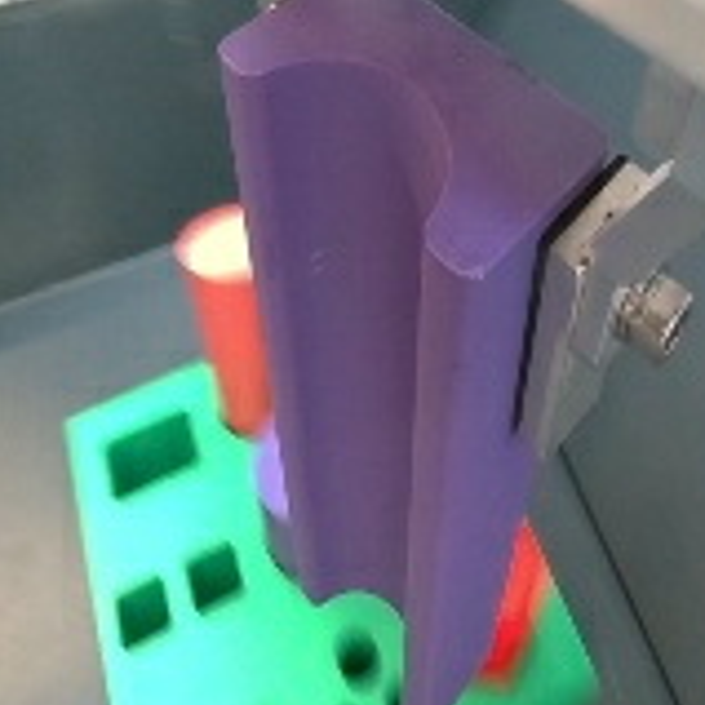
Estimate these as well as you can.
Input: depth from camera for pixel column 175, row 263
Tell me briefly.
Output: That's 554 mm.
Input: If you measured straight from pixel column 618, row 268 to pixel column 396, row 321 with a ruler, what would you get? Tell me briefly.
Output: Estimated: 65 mm.
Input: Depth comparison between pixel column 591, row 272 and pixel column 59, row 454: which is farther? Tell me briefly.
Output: The farther one is pixel column 59, row 454.
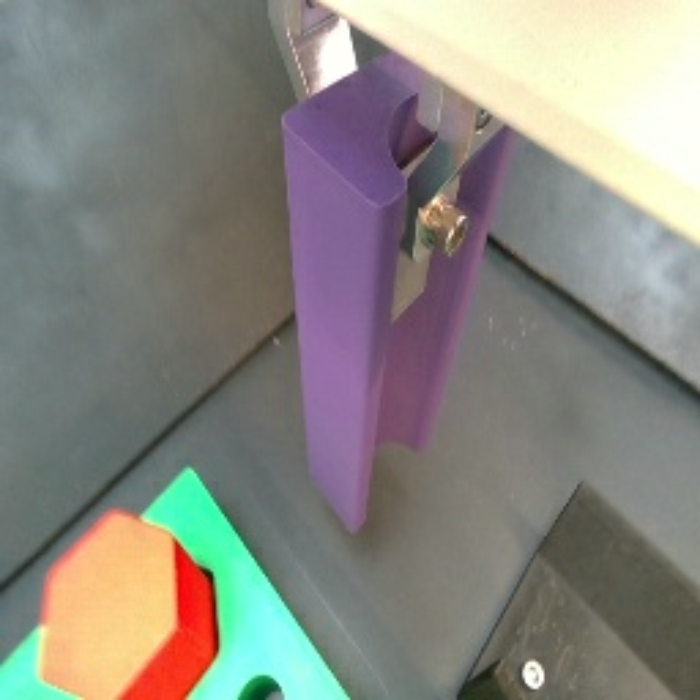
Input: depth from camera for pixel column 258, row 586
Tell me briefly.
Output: That's 201 mm.
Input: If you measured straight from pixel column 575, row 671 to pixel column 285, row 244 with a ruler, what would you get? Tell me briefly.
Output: Estimated: 267 mm.
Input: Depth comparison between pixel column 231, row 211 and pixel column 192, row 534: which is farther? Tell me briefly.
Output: The farther one is pixel column 231, row 211.
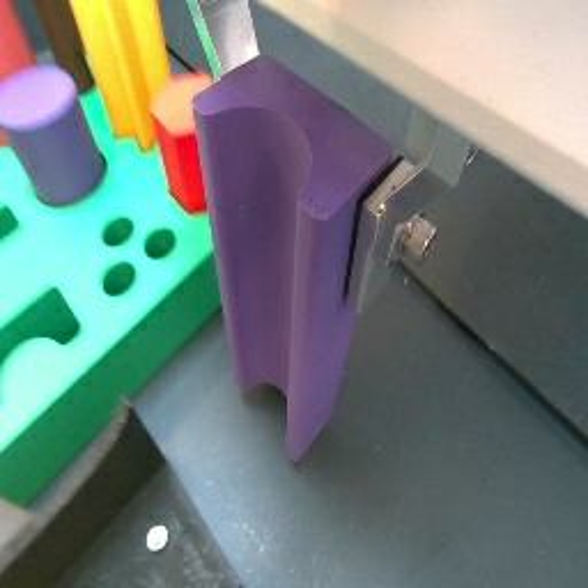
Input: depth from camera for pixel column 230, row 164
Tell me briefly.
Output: That's 137 mm.
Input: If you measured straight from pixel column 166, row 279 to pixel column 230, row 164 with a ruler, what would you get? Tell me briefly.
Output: Estimated: 112 mm.
